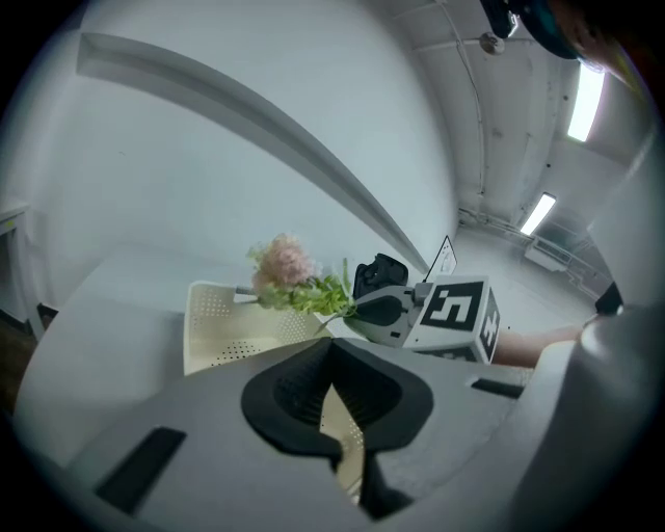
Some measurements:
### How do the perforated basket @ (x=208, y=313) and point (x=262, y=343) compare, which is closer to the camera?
The perforated basket @ (x=208, y=313)

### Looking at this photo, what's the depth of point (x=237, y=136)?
53.6 centimetres

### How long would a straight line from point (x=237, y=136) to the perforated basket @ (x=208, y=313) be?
77.2 centimetres

